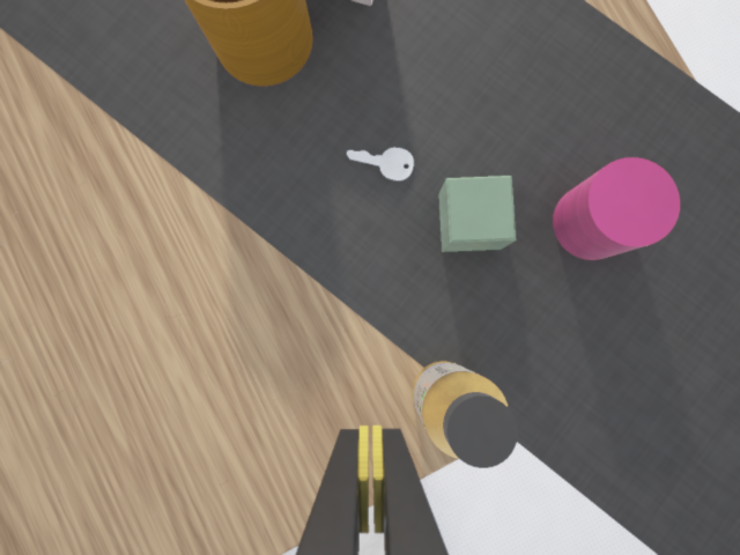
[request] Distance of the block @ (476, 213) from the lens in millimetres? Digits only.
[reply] 310
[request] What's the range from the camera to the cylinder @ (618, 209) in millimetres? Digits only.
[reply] 290
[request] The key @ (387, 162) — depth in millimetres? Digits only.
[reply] 352
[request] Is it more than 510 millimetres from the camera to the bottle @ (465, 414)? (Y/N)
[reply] N.
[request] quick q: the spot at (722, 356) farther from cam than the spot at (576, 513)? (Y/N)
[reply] N.
